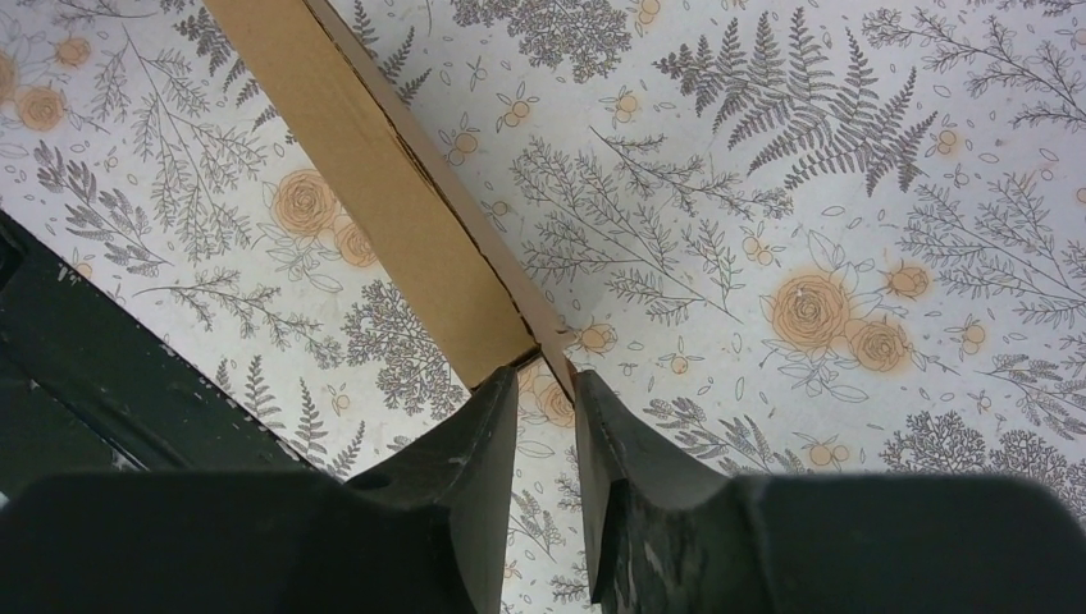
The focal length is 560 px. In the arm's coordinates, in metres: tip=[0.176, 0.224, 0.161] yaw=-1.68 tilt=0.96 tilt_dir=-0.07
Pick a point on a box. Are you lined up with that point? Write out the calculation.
Box: at (484, 312)
Spot straight below the gripper: (564, 371)
Gap right in the picture: about -0.020 m
Gap up in the picture: about 0.021 m
Picture right, in the arm's axes = (cos(yaw), sin(yaw)) = (cos(-1.68), sin(-1.68)) = (-0.109, -0.994)
Picture up, in the arm's axes = (-sin(yaw), cos(yaw)) = (0.994, -0.109)
Move = gap right * picture right + gap up * picture up = -0.020 * (-0.109, -0.994) + 0.021 * (0.994, -0.109) = (0.023, 0.018) m
Goal = tip + move = (0.176, 0.224) + (0.023, 0.018) = (0.199, 0.242) m
Distance to move = sqrt(0.023^2 + 0.018^2) = 0.029 m
Lined up (within 0.02 m)? 0.029 >= 0.02, so no
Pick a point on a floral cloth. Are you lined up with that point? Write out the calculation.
Floral cloth: at (771, 175)
Spot straight below the gripper: (564, 371)
Gap right in the picture: about 0.117 m
Gap up in the picture: about 0.108 m
Picture right, in the arm's axes = (cos(yaw), sin(yaw)) = (cos(-1.68), sin(-1.68)) = (-0.109, -0.994)
Picture up, in the arm's axes = (-sin(yaw), cos(yaw)) = (0.994, -0.109)
Move = gap right * picture right + gap up * picture up = 0.117 * (-0.109, -0.994) + 0.108 * (0.994, -0.109) = (0.095, -0.128) m
Goal = tip + move = (0.176, 0.224) + (0.095, -0.128) = (0.271, 0.096) m
Distance to move = sqrt(0.095^2 + (-0.128)^2) = 0.159 m
Lined up (within 0.02 m)? 0.159 >= 0.02, so no
